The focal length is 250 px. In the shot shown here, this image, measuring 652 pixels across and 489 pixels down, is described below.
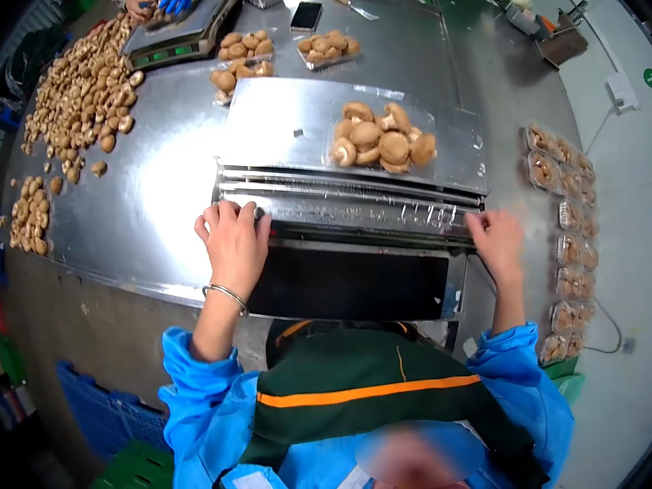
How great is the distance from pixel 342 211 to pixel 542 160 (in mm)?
710

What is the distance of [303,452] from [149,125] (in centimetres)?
80.6

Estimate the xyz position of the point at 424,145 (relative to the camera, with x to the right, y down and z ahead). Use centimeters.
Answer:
(14.1, -14.3, 32.2)

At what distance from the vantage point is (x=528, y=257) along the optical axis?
64.8 cm

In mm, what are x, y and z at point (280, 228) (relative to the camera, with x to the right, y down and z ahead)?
(-76, -26, 411)

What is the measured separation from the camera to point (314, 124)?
0.386 m

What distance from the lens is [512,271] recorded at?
291 mm

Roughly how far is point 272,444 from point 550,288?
1003 mm

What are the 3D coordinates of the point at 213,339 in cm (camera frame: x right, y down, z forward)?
(-13.4, 11.3, 26.1)

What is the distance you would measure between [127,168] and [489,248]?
881mm

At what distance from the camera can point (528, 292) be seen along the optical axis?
64.6 cm

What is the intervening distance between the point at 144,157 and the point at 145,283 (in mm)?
343

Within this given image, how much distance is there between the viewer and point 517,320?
28.9 centimetres

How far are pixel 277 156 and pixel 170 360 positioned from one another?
33.5cm

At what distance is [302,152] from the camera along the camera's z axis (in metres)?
0.383

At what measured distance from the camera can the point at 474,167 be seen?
1086 mm

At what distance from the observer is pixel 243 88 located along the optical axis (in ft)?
1.232

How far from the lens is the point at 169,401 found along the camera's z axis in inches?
8.81
